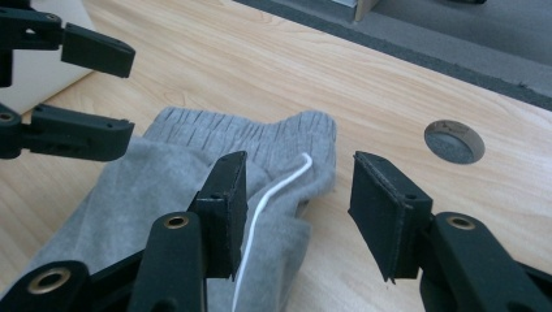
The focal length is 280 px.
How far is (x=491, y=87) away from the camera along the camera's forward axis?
110.3 cm

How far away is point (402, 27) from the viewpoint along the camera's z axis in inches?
53.68

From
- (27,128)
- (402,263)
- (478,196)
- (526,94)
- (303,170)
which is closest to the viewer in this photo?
(402,263)

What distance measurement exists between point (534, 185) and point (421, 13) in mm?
1510

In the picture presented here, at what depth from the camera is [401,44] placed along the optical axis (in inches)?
50.63

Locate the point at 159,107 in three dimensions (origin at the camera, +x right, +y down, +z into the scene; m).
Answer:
(-0.118, -0.049, 0.286)

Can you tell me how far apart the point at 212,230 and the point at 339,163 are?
184mm

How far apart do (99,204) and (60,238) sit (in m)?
0.043

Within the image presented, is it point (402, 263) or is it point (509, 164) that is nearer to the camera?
point (402, 263)

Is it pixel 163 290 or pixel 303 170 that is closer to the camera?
pixel 163 290

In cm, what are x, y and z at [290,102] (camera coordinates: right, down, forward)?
(1.6, -5.4, 28.4)

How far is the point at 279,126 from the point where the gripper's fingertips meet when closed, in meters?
0.098

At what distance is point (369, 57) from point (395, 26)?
4.160 feet

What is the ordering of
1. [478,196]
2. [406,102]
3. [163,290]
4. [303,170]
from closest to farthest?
[163,290] → [303,170] → [478,196] → [406,102]

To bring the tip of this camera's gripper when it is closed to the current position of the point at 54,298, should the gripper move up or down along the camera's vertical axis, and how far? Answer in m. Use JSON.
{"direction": "down", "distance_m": 0.017}

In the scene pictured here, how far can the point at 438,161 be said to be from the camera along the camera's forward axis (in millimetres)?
237

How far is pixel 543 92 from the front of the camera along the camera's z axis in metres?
1.072

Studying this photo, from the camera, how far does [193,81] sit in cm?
30.7

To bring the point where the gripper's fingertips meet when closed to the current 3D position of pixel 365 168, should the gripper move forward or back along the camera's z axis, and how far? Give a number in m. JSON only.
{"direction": "back", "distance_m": 0.021}

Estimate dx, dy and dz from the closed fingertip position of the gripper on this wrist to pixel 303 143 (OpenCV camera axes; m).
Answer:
(0.010, -0.014, 0.071)

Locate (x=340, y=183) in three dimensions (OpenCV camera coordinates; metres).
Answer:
(0.053, 0.023, 0.229)

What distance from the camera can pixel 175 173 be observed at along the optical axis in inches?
6.71

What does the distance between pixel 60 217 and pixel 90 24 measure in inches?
8.18

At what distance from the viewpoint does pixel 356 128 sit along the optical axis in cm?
26.1

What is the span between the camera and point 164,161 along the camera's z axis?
0.172 meters

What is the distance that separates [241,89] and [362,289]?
215 millimetres

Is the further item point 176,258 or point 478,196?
point 478,196
